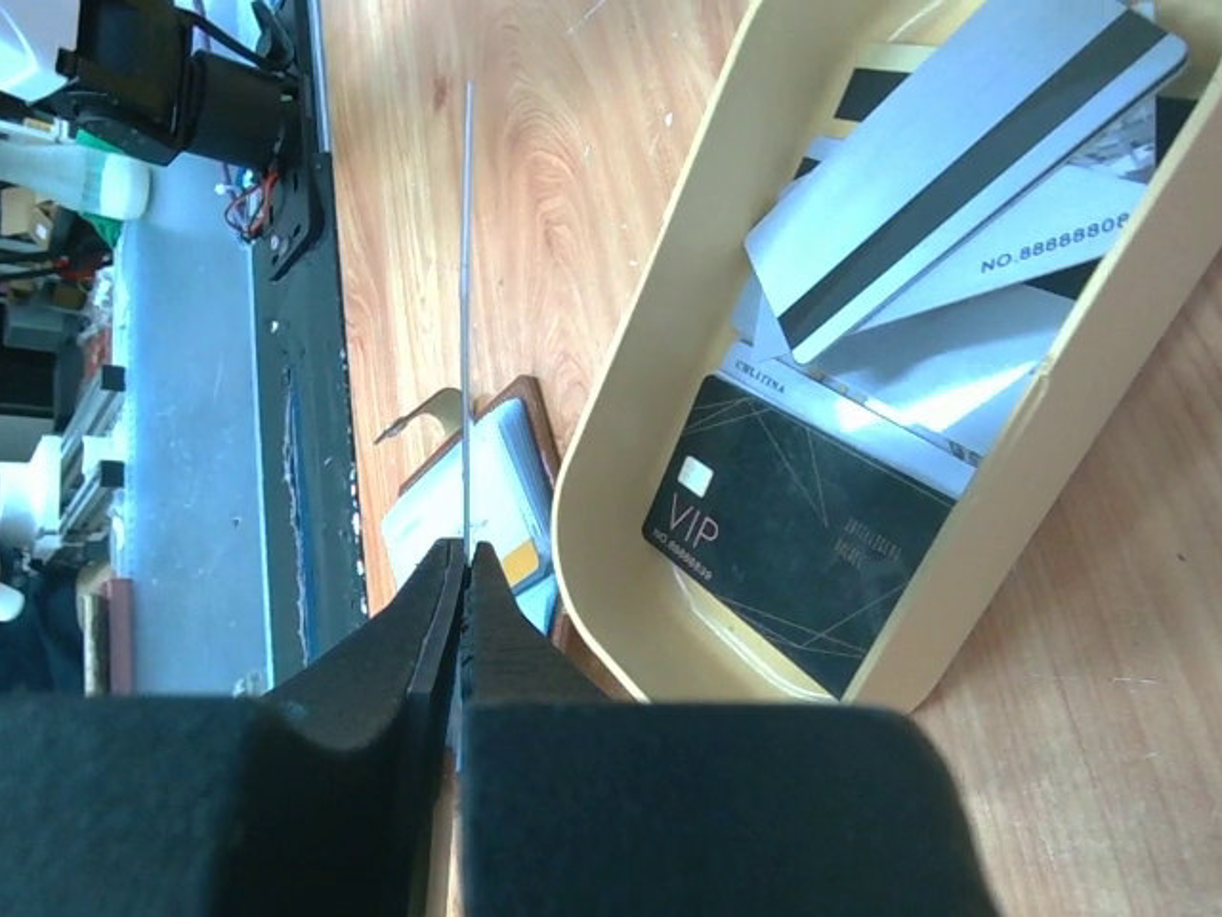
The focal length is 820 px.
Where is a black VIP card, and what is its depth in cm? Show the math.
Location: (787, 520)
Endpoints: (737, 614), (830, 439)
Size in pixels = √((830 − 737)² + (614 − 439)²) = 198 px
Actual size ≈ 5.3 cm
Depth = focal length × actual size ÷ size in pixels = 820 × 5.3 ÷ 198 = 21.9 cm
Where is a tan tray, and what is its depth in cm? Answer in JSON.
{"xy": [680, 650], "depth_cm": 22.7}
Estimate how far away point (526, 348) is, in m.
0.325
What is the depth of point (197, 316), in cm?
68.7
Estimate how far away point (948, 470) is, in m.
0.180
